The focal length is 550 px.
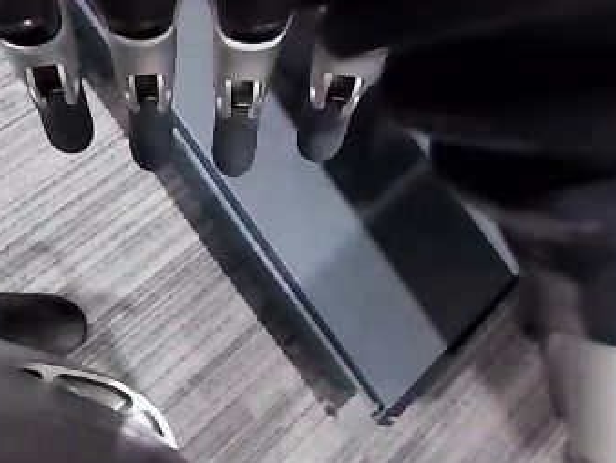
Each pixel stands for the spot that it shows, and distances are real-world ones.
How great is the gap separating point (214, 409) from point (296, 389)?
108 millimetres

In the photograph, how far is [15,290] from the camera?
554mm

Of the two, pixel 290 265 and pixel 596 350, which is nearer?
pixel 596 350

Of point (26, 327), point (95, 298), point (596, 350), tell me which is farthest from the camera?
point (95, 298)

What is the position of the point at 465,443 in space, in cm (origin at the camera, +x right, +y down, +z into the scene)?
(21.0, 28.7, 76.6)

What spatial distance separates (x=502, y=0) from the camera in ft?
0.207

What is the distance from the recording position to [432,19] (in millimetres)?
68

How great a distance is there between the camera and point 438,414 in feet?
2.472

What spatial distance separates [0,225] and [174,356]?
0.789 feet

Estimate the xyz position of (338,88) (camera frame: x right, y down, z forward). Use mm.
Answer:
(7, -34, 142)

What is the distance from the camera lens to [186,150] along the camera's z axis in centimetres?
51.1

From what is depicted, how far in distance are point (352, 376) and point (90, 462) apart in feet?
1.433

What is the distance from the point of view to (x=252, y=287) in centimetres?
67.6

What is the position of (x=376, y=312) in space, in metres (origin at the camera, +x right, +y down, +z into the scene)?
(0.067, 0.082, 0.569)

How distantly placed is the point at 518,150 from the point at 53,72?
102 mm

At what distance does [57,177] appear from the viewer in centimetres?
59.6

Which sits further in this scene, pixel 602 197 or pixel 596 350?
pixel 596 350

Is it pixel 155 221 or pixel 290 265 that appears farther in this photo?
pixel 155 221

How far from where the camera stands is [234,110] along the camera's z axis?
0.498 feet

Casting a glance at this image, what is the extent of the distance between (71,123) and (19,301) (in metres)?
0.481

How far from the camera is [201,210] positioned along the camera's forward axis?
2.181 feet

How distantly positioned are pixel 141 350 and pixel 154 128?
49.4cm

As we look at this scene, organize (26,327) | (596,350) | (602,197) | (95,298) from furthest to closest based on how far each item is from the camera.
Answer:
(95,298) → (26,327) → (596,350) → (602,197)
